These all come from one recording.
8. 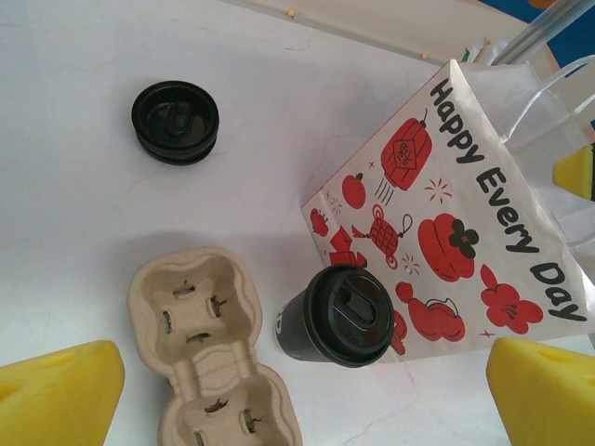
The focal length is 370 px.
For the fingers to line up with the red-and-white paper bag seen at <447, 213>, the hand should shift 11.4cm right.
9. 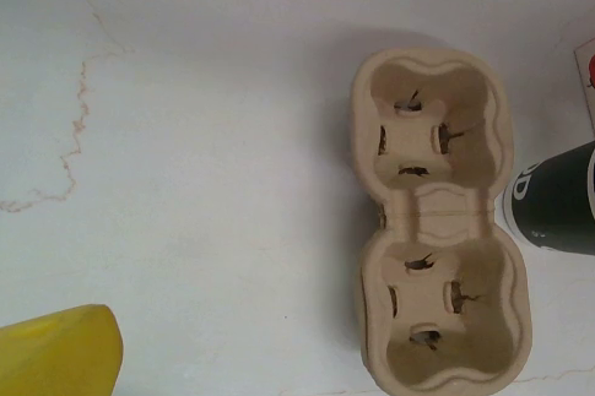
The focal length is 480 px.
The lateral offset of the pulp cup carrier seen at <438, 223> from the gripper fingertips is 4.9cm right.
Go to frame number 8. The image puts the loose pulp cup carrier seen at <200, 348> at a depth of 31.0cm.
